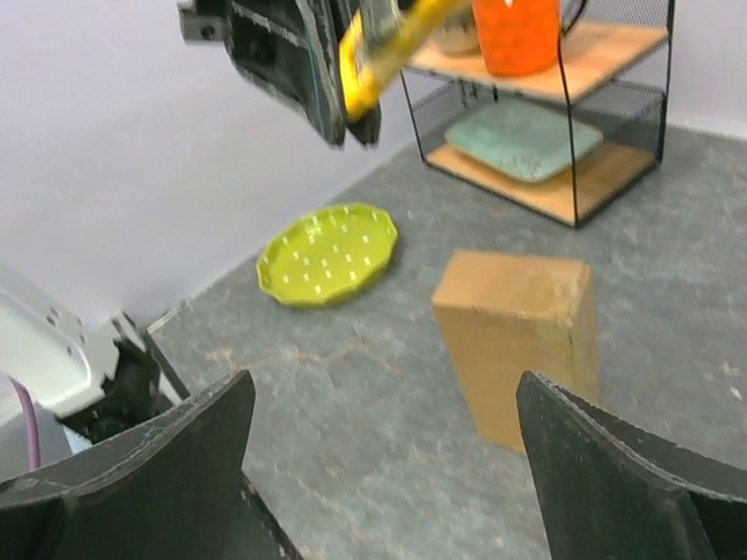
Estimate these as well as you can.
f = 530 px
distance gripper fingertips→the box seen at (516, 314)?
0.195 meters
